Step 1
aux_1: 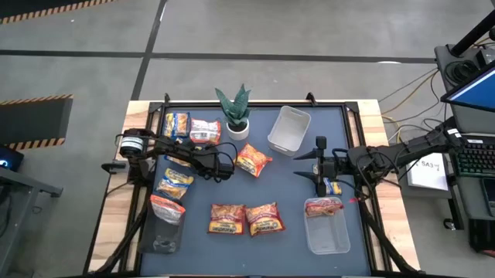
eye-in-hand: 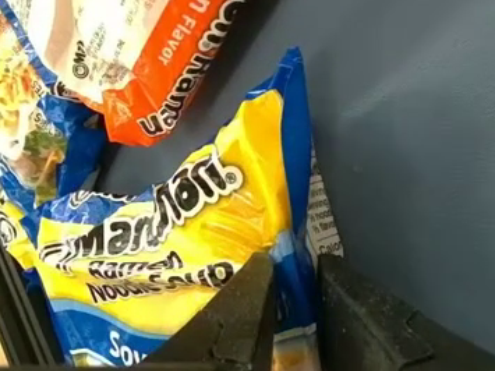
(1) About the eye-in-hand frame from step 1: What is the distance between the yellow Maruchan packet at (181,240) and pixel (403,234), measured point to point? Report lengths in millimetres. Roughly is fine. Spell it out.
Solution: Fifty-two millimetres
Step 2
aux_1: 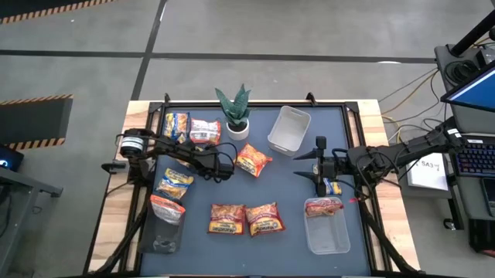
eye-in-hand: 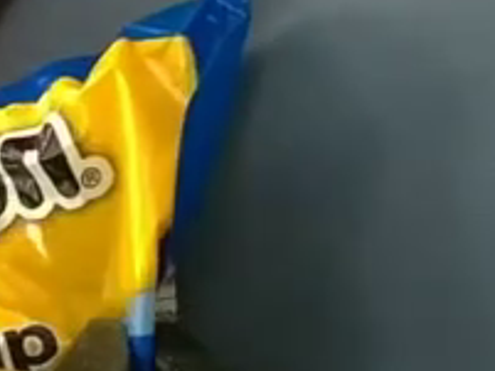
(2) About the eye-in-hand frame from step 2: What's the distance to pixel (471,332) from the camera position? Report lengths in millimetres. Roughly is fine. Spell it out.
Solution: Ninety-eight millimetres
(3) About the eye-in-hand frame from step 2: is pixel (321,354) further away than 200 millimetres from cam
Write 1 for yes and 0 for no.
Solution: 0
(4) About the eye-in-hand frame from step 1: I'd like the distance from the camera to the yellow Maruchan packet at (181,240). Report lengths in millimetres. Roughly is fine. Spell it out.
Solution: One hundred eleven millimetres
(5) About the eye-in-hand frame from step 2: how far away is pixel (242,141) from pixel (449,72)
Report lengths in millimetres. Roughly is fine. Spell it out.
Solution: Twenty-seven millimetres
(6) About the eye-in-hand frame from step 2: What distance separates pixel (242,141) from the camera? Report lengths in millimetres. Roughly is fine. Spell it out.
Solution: One hundred eight millimetres
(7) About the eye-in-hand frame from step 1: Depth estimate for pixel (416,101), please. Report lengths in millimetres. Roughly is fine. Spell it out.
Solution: Ninety-six millimetres
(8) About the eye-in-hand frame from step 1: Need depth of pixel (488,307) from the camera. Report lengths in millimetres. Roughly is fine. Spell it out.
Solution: Ninety-two millimetres
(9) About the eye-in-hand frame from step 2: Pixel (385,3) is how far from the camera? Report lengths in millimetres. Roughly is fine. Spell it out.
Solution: Ninety-eight millimetres
